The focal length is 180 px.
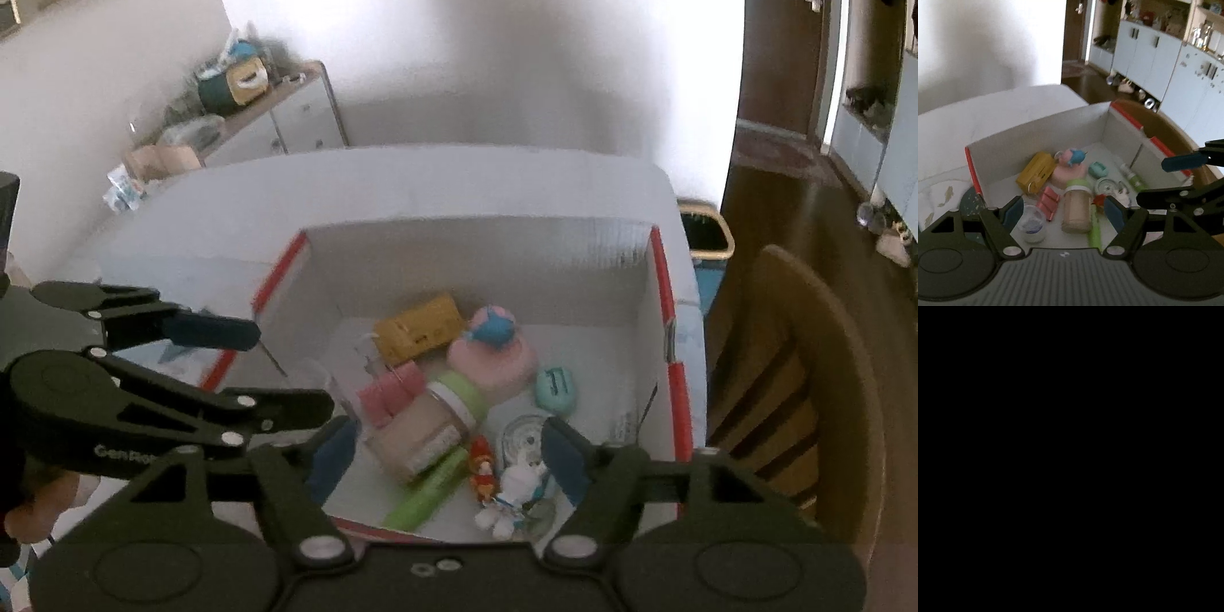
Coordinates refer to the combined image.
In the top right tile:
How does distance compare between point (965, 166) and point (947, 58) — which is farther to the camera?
point (947, 58)

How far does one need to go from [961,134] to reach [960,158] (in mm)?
85

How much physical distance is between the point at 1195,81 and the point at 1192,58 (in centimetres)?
23.1

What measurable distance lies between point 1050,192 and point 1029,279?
0.249 m

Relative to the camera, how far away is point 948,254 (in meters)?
0.046

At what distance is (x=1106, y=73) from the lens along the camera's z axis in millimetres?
2395

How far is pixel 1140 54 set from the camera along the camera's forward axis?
1.708 m

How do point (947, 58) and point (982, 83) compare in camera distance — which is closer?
point (947, 58)

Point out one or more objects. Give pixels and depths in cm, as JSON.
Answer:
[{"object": "box", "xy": [1042, 132], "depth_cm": 29.8}]

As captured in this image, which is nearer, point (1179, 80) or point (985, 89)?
point (985, 89)

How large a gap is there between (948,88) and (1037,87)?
2.740 feet

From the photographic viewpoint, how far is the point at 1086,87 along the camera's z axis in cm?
221.1

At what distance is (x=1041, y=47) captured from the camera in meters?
1.017

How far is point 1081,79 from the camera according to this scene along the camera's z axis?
2.361 meters

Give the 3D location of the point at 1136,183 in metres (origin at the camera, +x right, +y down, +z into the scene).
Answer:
(0.132, 0.061, 0.329)

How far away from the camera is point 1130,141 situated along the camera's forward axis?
32.7 centimetres

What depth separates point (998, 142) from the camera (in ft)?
0.825

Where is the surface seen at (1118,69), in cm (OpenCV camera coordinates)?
(65.1, -112.4, 210.9)
